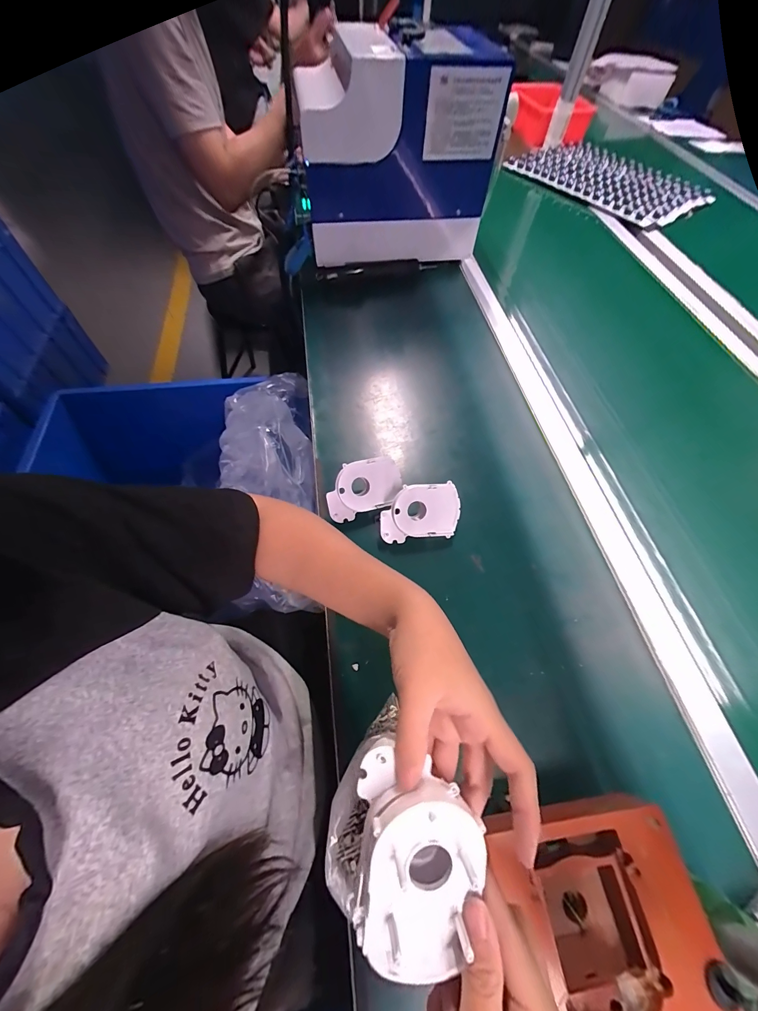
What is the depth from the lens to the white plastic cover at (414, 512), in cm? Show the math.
Opposite edges: (379, 513), (460, 513)
Physical size across the view ≈ 10.1 cm
Size in pixels = 460 - 379 = 81 px
Focal length ≈ 350 px
Depth = focal length * physical size / size in pixels = 350 * 10.1 / 81 = 43.6 cm
